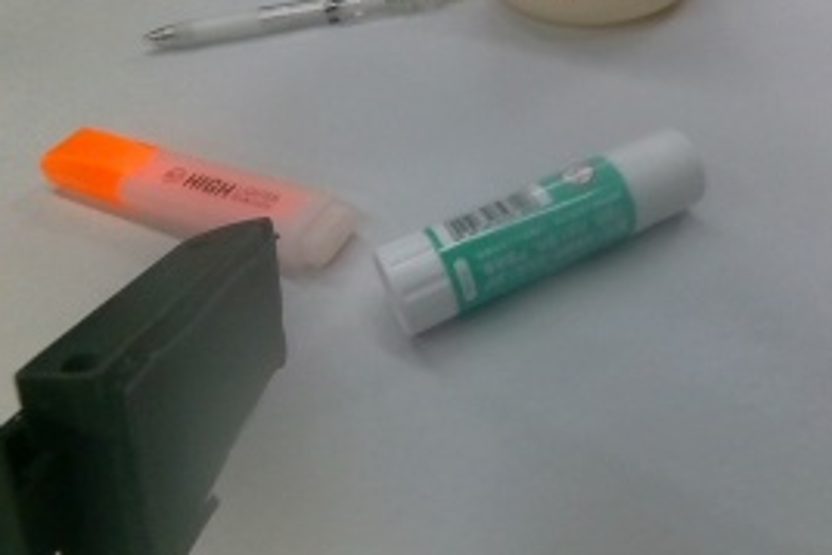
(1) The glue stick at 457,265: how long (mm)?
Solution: 95 mm
